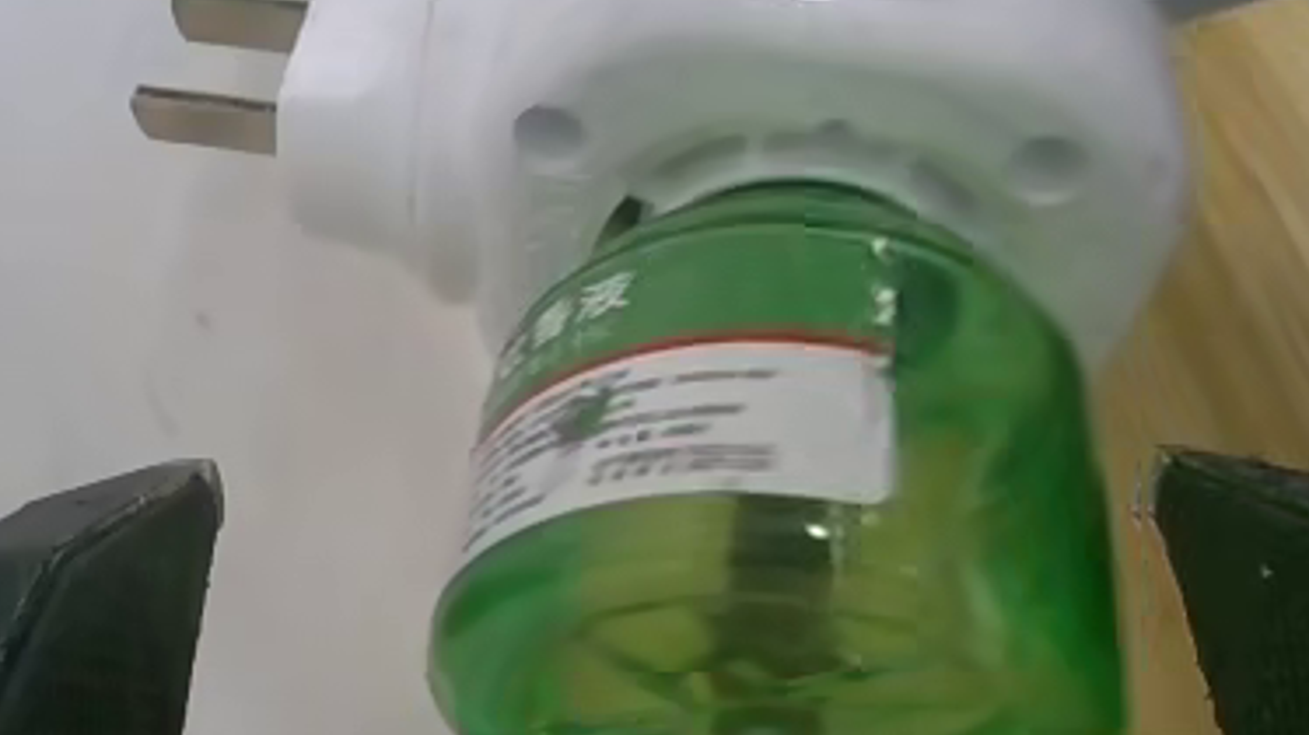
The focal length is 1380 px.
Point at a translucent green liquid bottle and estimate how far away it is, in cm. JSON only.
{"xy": [817, 663], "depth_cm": 8.6}
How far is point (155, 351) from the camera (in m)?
0.287
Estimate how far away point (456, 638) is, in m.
0.091
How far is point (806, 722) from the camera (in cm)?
9.1
